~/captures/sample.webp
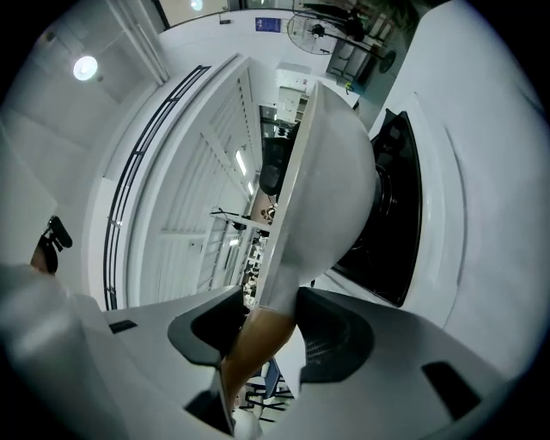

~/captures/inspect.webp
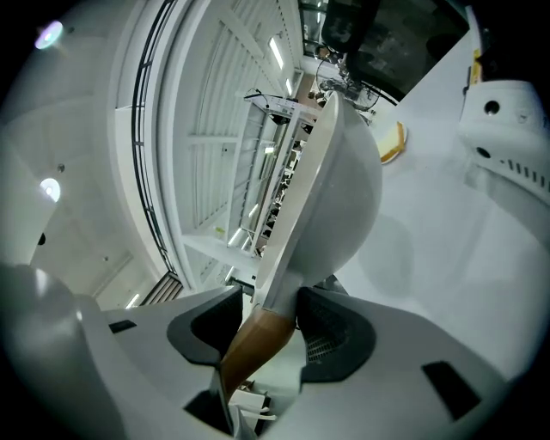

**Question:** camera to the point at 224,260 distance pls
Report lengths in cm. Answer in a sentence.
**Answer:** From the viewpoint of this photo, the point at 224,260 is 200cm away.

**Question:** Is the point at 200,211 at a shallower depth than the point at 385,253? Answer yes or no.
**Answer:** No

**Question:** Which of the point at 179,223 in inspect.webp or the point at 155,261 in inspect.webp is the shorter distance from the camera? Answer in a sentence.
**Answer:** The point at 179,223 in inspect.webp and the point at 155,261 in inspect.webp differ in depth, and the closer of them is the point at 179,223 in inspect.webp.

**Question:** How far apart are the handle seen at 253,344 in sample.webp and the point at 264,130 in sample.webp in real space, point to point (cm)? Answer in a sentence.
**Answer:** The segment joining the handle seen at 253,344 in sample.webp and the point at 264,130 in sample.webp has a length of 561cm.

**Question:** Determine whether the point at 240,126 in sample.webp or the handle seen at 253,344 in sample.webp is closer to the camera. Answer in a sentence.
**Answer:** Looking at the point at 240,126 in sample.webp and the handle seen at 253,344 in sample.webp, what sits nearer the lens is the handle seen at 253,344 in sample.webp.

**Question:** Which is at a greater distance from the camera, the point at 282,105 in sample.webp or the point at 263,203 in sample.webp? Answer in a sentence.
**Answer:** Of the point at 282,105 in sample.webp and the point at 263,203 in sample.webp, the one sitting further away is the point at 263,203 in sample.webp.

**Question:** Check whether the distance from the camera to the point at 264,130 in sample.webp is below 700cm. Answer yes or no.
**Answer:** Yes

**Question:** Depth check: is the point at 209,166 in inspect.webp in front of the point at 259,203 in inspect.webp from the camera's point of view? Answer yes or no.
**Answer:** Yes

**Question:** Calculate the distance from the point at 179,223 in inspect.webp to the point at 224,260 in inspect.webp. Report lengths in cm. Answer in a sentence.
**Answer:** The estimated distance from the point at 224,260 in inspect.webp to the point at 179,223 in inspect.webp is 95cm.

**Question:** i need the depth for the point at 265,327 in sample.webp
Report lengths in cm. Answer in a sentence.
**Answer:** Looking through the camera, the point at 265,327 in sample.webp is about 7cm away.

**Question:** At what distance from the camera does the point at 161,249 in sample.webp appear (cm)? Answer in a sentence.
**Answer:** Measured from the camera, the point at 161,249 in sample.webp is 184cm away.

